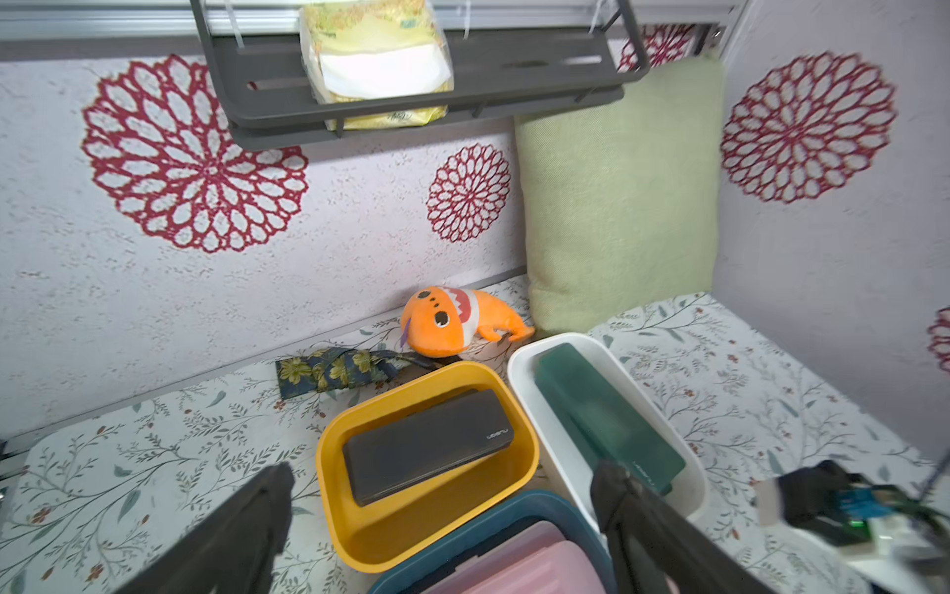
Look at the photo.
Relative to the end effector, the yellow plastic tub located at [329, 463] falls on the left.
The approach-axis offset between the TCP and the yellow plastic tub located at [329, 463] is 196 mm.
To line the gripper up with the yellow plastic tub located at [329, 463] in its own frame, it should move 140 mm left and 246 mm down.
